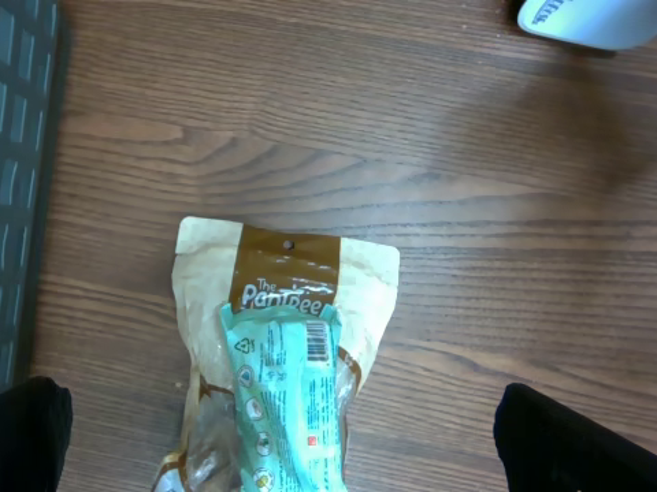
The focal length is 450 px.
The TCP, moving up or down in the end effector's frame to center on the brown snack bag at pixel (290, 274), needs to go 0.073 m down.
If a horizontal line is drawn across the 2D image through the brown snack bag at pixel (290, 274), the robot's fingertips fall below it.
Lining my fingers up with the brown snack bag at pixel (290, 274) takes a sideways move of 0.009 m to the right.
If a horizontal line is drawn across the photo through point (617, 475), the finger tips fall above it.
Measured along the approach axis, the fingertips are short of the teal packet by 0.128 m.
